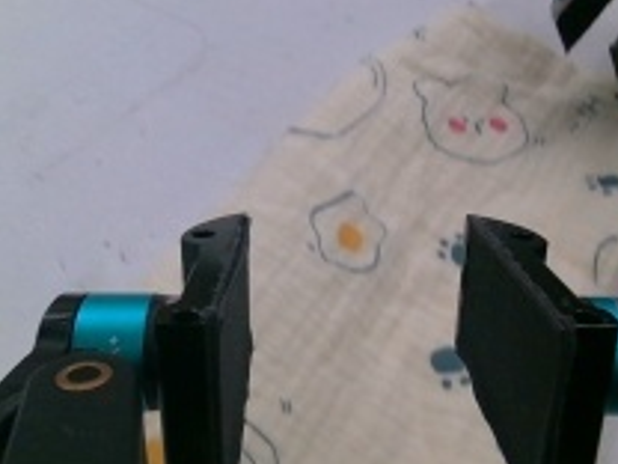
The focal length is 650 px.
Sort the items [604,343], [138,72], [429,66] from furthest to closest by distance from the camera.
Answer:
[429,66], [138,72], [604,343]

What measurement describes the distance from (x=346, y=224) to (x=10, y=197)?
12.7cm

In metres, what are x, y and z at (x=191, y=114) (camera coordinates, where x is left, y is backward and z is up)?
(0.052, -0.283, 0.052)

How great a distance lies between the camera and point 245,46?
32.3 centimetres

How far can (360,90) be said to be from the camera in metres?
0.305

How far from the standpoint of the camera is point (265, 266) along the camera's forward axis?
0.751 ft

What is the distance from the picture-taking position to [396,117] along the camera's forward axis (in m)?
0.293

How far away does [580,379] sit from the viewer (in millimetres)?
73

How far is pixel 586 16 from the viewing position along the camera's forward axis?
0.275m

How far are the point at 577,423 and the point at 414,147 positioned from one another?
0.705ft

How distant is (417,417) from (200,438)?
0.131m

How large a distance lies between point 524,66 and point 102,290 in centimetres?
23.5

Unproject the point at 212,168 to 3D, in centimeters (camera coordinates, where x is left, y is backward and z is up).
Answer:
(3.9, -26.1, 2.6)

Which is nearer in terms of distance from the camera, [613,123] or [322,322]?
[322,322]

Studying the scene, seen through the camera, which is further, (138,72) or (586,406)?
(138,72)

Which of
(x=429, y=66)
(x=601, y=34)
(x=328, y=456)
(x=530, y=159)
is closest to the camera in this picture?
(x=328, y=456)

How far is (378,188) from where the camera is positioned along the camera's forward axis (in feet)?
0.854

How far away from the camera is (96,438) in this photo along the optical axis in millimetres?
59

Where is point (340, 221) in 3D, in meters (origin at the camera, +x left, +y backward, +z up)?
(-0.012, -0.247, 0.004)

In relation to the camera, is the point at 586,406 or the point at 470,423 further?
the point at 470,423

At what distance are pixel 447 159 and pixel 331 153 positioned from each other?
0.162 feet

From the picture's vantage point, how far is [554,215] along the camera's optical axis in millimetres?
258
